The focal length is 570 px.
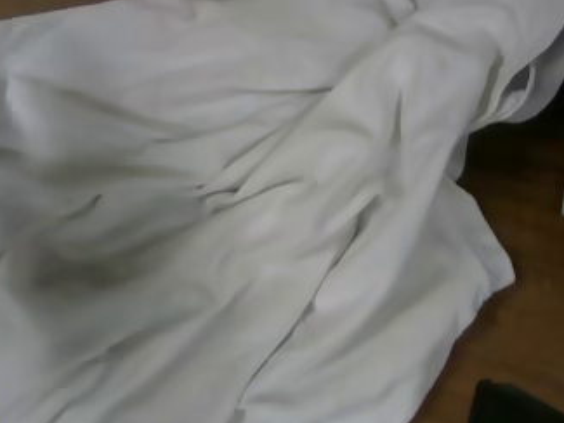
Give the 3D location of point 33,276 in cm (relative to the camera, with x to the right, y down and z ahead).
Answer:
(-17.5, 4.6, 38.2)

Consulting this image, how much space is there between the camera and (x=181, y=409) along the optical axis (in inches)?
13.50

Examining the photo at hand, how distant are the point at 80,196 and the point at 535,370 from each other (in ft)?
0.96

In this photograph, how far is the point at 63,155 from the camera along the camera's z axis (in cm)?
38.7

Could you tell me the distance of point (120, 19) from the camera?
0.39 metres

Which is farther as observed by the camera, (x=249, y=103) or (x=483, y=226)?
(x=249, y=103)

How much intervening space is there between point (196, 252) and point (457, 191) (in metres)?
0.16

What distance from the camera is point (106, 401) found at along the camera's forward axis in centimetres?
35.6

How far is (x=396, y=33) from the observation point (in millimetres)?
316

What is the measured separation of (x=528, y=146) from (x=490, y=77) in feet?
0.16

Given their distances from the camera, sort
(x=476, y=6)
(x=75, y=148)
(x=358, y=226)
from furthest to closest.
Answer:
(x=75, y=148)
(x=358, y=226)
(x=476, y=6)

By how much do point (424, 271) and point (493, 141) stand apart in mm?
81

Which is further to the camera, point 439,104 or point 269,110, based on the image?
point 269,110

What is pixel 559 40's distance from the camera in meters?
0.29

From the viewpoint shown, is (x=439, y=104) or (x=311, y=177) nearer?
(x=439, y=104)

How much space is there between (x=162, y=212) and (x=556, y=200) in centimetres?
22.8

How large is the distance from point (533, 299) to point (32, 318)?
31.4cm

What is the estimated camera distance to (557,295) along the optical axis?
0.30m

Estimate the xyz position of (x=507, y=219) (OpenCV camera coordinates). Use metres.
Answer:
(0.119, 0.004, 0.313)

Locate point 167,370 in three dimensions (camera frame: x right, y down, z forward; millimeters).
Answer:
(-72, 100, 350)

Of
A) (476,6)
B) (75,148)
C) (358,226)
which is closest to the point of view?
(476,6)

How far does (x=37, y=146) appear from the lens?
39.4cm

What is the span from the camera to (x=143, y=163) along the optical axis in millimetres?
370
